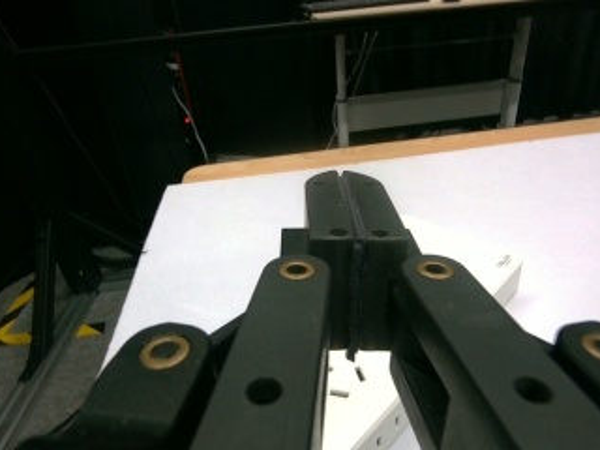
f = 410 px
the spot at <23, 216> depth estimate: 131 cm.
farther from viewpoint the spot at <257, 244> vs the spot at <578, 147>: The spot at <578, 147>.
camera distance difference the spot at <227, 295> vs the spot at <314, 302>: 21 cm.
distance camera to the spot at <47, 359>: 114 cm.
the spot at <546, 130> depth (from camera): 55 cm.
